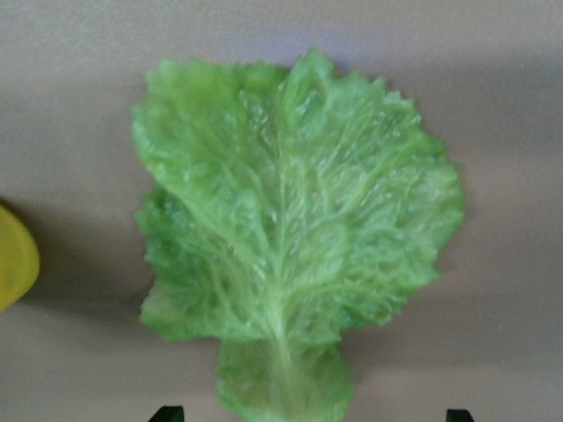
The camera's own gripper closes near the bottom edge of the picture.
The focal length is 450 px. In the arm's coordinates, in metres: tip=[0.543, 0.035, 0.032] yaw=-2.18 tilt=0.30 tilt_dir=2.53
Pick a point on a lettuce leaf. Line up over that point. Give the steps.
Lettuce leaf: at (290, 283)
Spot straight below the gripper: (321, 387)
Offset right in the picture ~ -0.009 m
Offset up in the picture ~ 0.050 m
Picture right, in the arm's axes = (cos(yaw), sin(yaw)) = (cos(-2.18), sin(-2.18)) = (-0.572, -0.820)
Picture up, in the arm's axes = (-sin(yaw), cos(yaw)) = (0.820, -0.572)
Move = offset right * picture right + offset up * picture up = -0.009 * (-0.572, -0.820) + 0.050 * (0.820, -0.572) = (0.046, -0.021) m
New position = tip + move = (0.543, 0.035) + (0.046, -0.021) = (0.589, 0.014) m
Distance to move = sqrt(0.046**2 + (-0.021)**2) = 0.051 m
Lined up already (within 0.02 m)? 0.051 >= 0.02, so no
